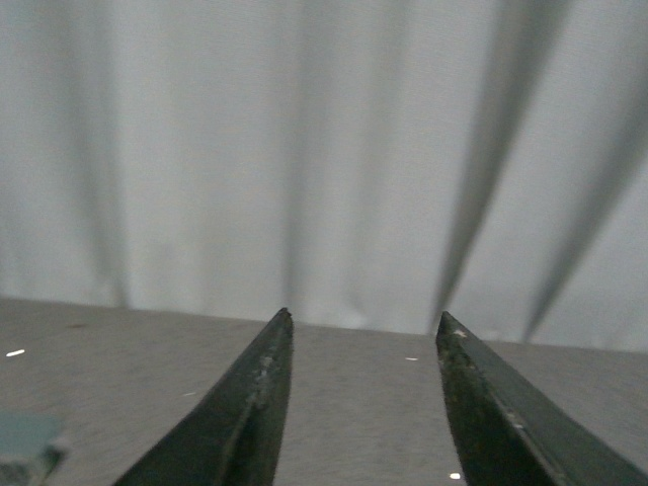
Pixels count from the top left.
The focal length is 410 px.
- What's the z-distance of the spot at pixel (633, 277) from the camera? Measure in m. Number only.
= 0.476
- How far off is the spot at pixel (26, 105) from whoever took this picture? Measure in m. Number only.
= 0.390
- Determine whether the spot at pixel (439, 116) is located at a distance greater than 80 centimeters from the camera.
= no
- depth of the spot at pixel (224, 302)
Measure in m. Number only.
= 0.505
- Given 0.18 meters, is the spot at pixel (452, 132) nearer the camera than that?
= no
